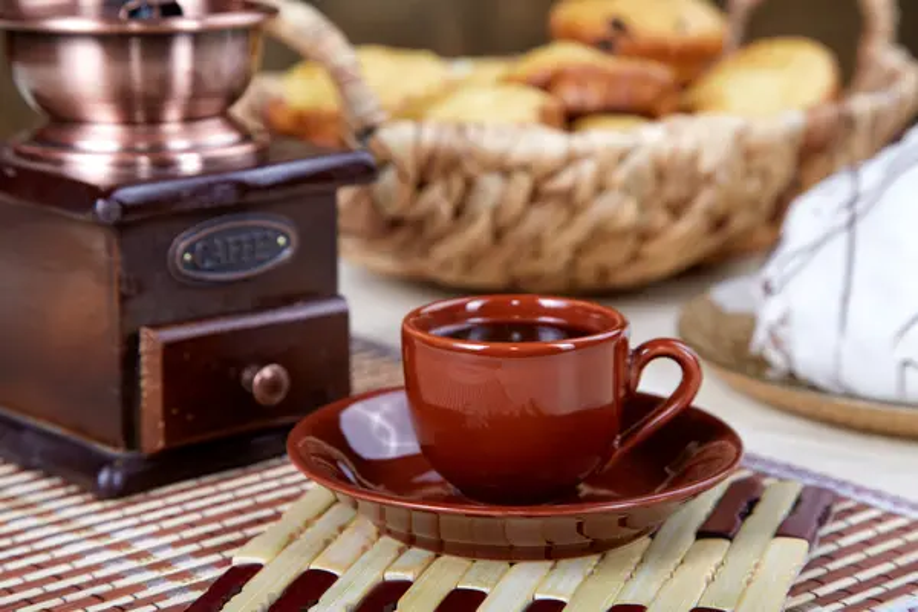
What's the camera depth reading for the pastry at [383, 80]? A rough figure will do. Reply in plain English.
About 84 centimetres.
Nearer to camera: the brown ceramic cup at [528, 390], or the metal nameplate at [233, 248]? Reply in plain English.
That would be the brown ceramic cup.
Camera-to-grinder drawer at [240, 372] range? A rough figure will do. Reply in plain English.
Around 64 centimetres.
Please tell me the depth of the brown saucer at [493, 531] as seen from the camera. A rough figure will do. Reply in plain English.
Depth: 53 centimetres.
